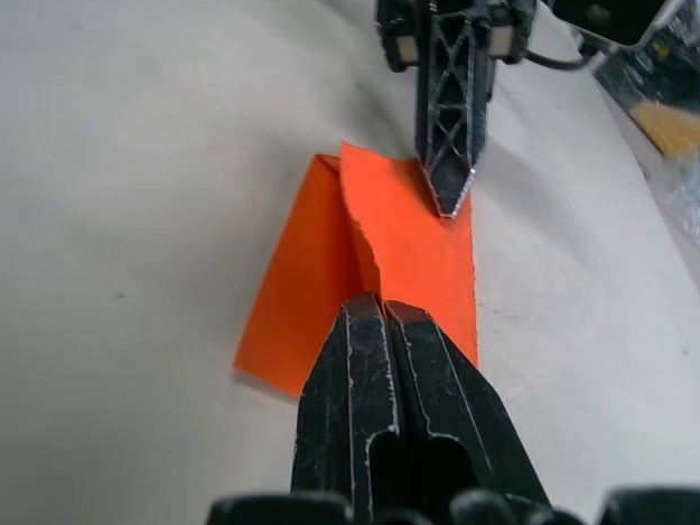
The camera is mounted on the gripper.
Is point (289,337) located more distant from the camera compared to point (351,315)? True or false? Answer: true
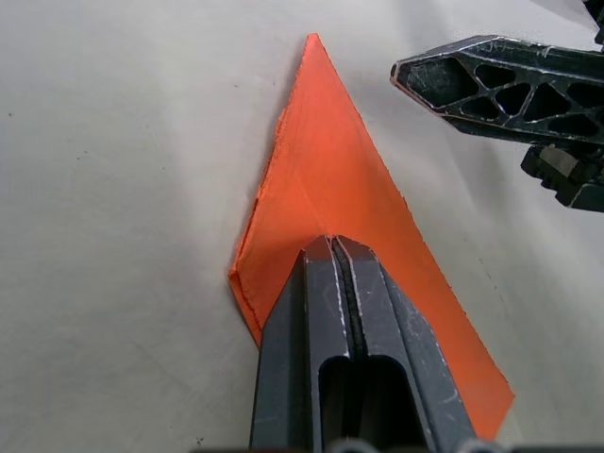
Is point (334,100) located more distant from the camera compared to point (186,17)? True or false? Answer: true
